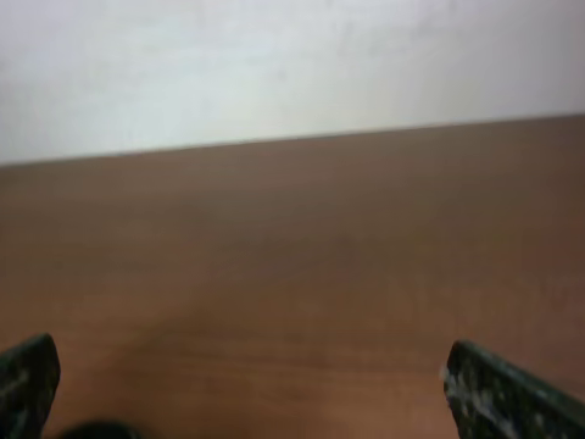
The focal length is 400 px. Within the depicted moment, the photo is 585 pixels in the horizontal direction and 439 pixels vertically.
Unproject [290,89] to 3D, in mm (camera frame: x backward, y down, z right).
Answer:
(-585, -191, -4)

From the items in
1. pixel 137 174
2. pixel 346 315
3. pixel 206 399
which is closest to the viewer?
pixel 206 399

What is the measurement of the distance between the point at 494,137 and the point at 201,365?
480 millimetres

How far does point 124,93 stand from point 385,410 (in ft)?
1.874

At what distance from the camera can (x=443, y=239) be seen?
0.393 meters

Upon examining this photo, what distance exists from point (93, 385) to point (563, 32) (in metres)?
0.654

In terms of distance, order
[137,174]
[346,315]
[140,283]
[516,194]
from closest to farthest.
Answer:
[346,315], [140,283], [516,194], [137,174]

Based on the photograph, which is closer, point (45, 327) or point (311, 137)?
point (45, 327)

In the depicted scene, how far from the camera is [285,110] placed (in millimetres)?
604

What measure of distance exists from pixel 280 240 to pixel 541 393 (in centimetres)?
34.9

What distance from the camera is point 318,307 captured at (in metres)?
0.337

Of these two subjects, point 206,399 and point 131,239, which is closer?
point 206,399

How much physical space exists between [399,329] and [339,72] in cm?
38.9

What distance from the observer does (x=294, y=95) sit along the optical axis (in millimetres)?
589

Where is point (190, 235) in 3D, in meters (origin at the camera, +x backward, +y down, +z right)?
(-0.443, 0.019, -0.117)

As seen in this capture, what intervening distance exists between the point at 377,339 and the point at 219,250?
0.612ft

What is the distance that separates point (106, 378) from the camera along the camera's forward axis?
29.5cm

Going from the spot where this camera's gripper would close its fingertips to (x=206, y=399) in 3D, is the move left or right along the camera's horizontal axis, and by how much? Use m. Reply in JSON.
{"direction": "left", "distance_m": 0.052}

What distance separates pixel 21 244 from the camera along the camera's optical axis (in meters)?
0.465

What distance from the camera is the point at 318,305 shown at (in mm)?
339

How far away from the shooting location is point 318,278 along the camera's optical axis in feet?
1.202

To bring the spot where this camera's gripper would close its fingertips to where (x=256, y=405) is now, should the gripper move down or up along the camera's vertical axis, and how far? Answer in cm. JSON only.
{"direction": "down", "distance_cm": 9.3}

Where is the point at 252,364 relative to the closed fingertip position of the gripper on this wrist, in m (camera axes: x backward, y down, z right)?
(-0.202, 0.074, -0.021)

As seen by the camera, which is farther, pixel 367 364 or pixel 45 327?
pixel 45 327

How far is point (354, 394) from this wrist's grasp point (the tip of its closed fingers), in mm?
201

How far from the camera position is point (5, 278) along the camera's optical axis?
41.2cm

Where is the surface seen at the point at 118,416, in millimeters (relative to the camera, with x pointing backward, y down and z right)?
(-269, 140, -123)
